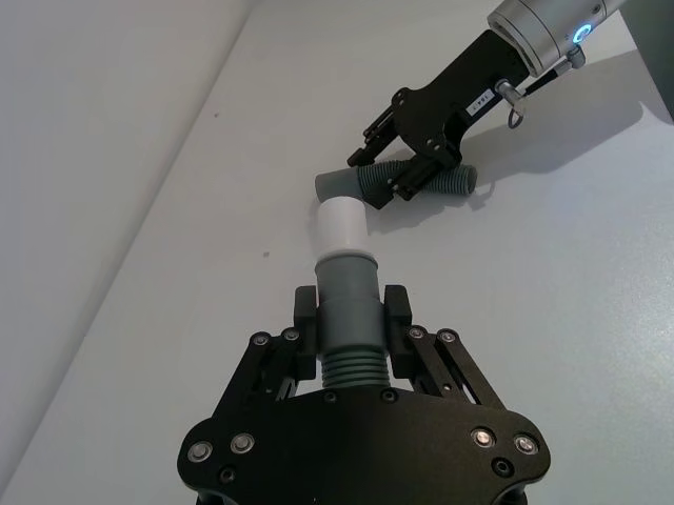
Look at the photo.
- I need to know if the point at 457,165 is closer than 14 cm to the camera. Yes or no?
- no
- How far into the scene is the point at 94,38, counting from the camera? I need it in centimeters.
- 36.7 cm
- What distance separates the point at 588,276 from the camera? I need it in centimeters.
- 25.7 cm
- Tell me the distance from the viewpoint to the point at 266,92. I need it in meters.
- 0.465 m
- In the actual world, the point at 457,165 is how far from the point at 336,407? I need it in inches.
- 9.0 in
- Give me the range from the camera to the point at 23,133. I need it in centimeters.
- 30.5 cm
